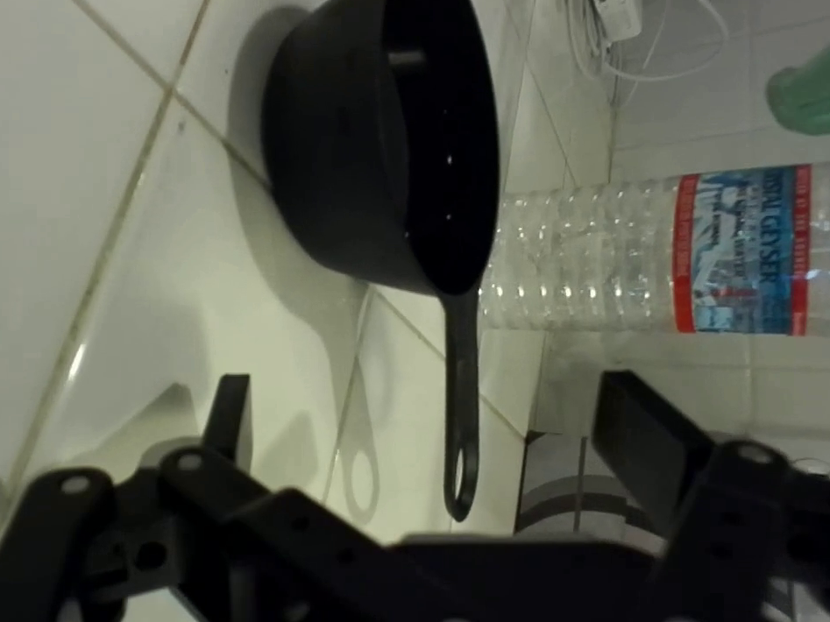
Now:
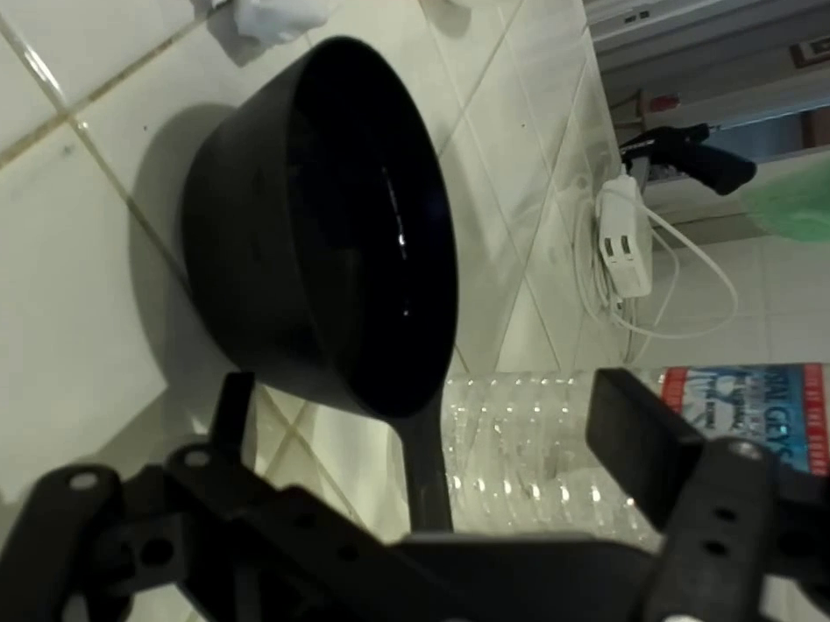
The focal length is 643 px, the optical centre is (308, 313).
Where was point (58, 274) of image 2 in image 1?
[201, 235]
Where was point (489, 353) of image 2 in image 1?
[502, 151]
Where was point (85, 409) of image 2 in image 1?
[242, 331]
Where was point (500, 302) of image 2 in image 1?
[509, 96]
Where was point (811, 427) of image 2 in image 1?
[798, 231]
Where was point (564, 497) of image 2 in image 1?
[592, 295]
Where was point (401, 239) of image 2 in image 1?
[447, 103]
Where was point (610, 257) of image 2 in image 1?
[602, 2]
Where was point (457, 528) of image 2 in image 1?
[498, 325]
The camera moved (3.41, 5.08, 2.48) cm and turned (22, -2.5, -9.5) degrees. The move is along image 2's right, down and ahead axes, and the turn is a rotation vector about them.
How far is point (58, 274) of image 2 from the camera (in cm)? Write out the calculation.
Match in image 1: (201, 235)
Lens distortion: small
With the camera's turn undone = (201, 235) rotated by (-22, 2.5, 9.5) degrees = (221, 470)
Shift in y = 470 - 274 = 196 px
Pixels from centre = 470 - 313 = 157 px
Depth = (focal length × move down - pixels from centre × move ahead) / shift = (643 × 5.08 - 157 × 2.48) / 196 = (3266.44 - 389.36) / 196 = 2877.08 / 196 = 14.7 cm
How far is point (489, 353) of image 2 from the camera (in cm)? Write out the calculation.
Match in image 1: (502, 151)
Lens distortion: small
With the camera's turn undone = (502, 151) rotated by (-22, 2.5, 9.5) degrees = (534, 437)
Shift in y = 437 - 353 = 84 px
Pixels from centre = 437 - 313 = 124 px
Depth = (focal length × move down - pixels from centre × move ahead) / shift = (643 × 5.08 - 124 × 2.48) / 84 = (3266.44 - 307.52) / 84 = 2958.92 / 84 = 35.2 cm
